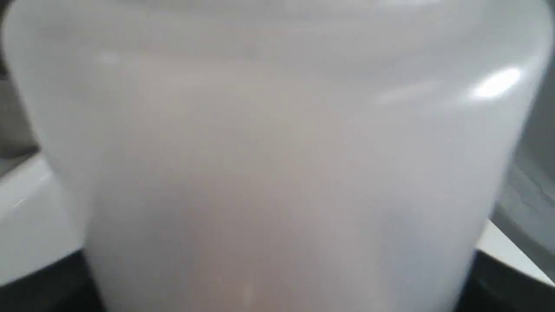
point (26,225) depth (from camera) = 10 in
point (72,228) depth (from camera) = 10 in
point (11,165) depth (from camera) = 10 in
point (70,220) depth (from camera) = 10 in
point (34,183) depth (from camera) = 10 in
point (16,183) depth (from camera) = 10 in
